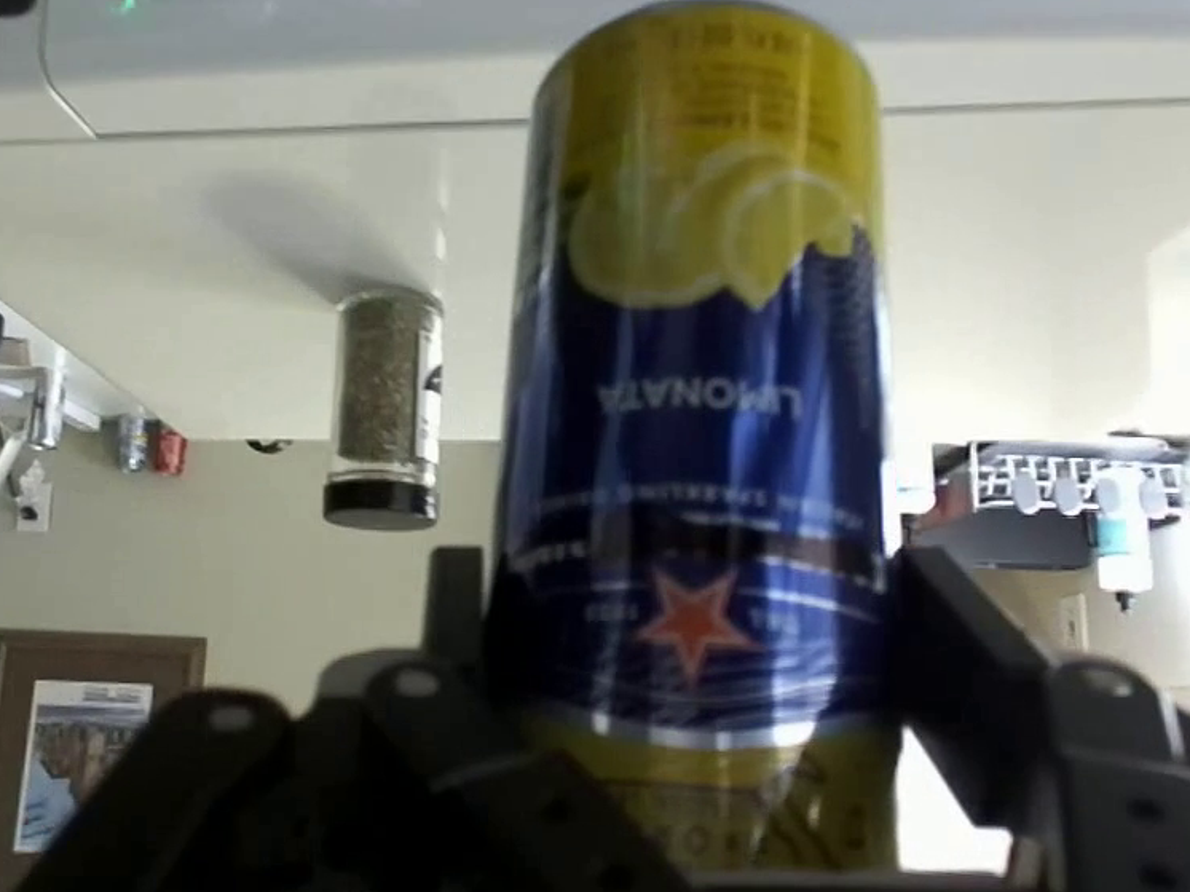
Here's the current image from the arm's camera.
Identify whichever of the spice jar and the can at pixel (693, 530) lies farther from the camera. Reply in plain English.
Ranking the spice jar and the can at pixel (693, 530) by depth, the farther comes out as the spice jar.
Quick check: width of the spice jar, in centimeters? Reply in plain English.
The physical width of the spice jar comes out to 4.0 cm.
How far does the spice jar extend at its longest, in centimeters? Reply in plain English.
Measured along its longest side, the spice jar is about 9.2 cm.
